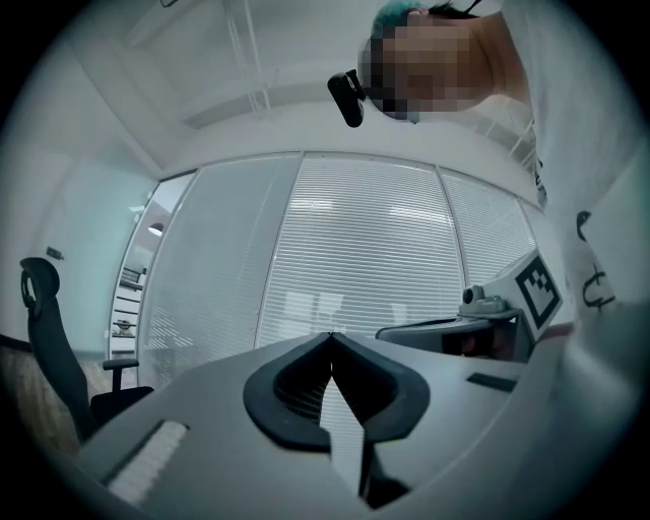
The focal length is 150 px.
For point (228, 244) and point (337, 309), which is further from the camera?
point (228, 244)

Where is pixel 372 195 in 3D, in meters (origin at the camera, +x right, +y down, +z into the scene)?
(0.294, -0.412, 0.907)

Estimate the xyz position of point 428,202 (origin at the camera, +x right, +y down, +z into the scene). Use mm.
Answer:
(675, -383, 870)

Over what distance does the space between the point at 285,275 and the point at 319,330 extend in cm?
32.4

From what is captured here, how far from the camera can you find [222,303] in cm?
74.5

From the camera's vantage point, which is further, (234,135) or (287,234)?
(234,135)

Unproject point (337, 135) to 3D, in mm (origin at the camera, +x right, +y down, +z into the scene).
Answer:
(93, -982, 1007)

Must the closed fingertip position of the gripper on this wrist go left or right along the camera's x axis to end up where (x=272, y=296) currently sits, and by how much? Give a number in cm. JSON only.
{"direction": "left", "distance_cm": 28.1}

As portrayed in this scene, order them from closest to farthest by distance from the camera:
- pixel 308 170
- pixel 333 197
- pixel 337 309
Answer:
1. pixel 337 309
2. pixel 333 197
3. pixel 308 170

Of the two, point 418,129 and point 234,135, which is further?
point 234,135

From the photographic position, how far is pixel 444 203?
33.86 inches

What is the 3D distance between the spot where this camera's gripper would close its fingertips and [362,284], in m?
0.66

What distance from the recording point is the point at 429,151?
948mm

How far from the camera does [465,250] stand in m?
0.75

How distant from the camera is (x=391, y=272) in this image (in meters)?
0.75

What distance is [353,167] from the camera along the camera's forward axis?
99.7 centimetres

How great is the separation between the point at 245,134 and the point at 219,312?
4.803 feet

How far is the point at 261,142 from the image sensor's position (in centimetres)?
110.4

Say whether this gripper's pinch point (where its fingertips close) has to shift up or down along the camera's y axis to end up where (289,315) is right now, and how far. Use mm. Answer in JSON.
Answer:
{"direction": "down", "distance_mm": 217}

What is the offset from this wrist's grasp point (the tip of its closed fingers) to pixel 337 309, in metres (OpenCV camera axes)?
(0.049, 0.182, 0.605)

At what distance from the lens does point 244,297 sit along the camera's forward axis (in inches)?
29.54

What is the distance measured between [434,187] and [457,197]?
19.5 centimetres

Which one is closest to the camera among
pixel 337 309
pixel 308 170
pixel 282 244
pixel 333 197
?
pixel 337 309

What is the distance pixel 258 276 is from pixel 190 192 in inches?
46.30

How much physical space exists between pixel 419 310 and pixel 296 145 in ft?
4.83

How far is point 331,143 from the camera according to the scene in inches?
41.60

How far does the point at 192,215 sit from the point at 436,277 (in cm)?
174.2
